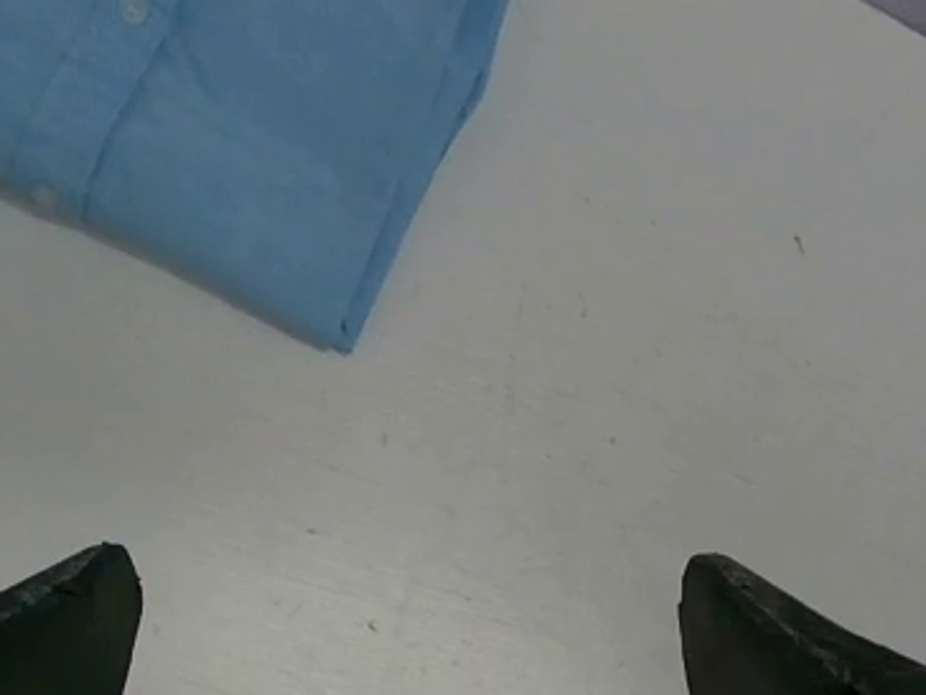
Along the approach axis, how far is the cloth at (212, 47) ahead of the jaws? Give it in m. approx. 0.305 m
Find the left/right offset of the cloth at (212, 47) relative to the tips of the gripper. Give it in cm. left 8.9 cm
